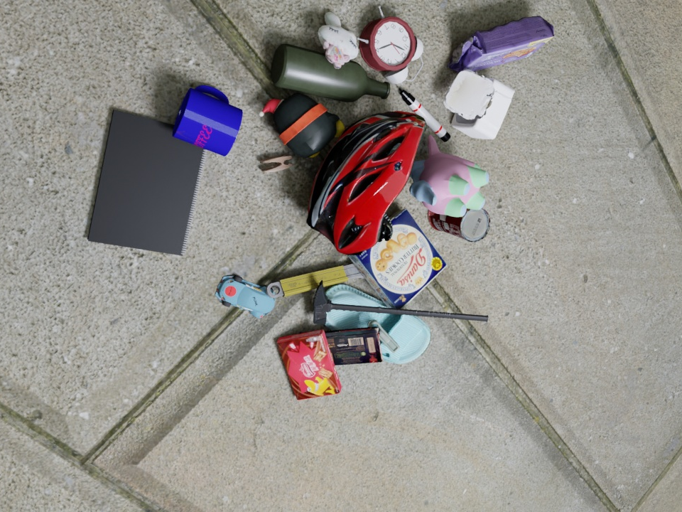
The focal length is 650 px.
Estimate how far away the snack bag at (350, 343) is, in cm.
123.5
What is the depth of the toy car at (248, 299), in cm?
115.8
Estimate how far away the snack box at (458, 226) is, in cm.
128.4
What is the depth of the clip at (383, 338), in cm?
124.3
